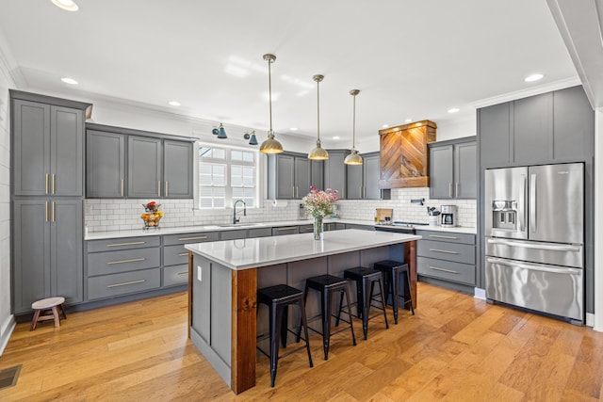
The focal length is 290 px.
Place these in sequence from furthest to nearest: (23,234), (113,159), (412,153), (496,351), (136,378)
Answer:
1. (412,153)
2. (113,159)
3. (23,234)
4. (496,351)
5. (136,378)

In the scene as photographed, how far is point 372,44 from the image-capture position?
259 centimetres

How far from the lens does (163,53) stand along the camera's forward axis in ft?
9.00

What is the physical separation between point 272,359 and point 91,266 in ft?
8.97

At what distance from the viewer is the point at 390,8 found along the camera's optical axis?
2092 mm

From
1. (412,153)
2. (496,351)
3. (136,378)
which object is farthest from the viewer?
(412,153)

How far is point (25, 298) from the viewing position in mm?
3164

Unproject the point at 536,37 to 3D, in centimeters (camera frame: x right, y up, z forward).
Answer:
(195, 136, 244)

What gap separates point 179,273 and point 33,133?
236cm

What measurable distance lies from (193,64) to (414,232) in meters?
3.98

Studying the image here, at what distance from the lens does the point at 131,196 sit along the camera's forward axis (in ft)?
13.6

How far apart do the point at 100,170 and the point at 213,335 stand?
2875 mm

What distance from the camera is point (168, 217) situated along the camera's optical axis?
15.4ft

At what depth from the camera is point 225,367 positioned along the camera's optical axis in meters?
2.21

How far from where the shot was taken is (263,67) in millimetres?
3018

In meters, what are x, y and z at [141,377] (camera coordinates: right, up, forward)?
(-1.21, -1.35, 2.23)

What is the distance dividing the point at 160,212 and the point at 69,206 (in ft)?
3.74

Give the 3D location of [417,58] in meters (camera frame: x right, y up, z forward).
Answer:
(1.13, 1.38, 2.85)

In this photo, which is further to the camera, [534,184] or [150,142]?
[150,142]

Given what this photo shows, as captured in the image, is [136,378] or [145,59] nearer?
[136,378]

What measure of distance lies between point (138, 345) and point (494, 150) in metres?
4.67

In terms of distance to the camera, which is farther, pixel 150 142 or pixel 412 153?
pixel 412 153

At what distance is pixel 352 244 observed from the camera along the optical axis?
9.62ft
